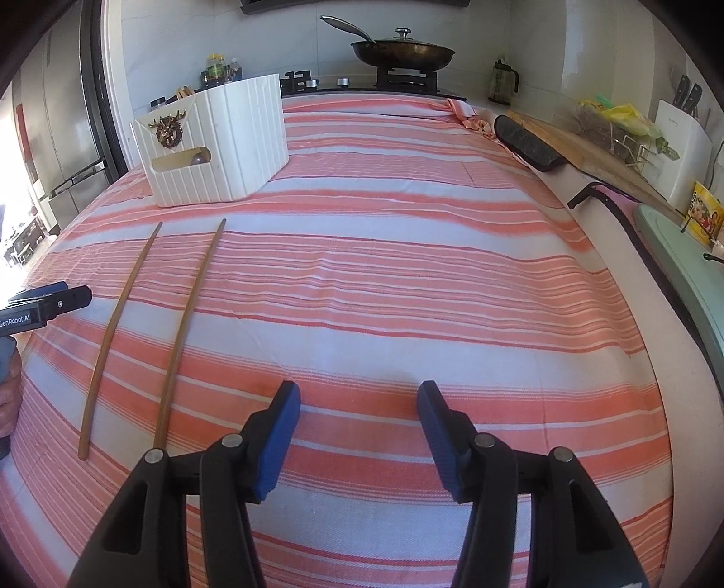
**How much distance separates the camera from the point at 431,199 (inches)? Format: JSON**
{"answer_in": 9.3}

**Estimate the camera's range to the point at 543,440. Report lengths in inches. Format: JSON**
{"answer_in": 4.0}

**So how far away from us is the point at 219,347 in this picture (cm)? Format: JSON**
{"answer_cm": 14.1}

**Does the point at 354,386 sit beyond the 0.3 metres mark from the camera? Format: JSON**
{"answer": false}

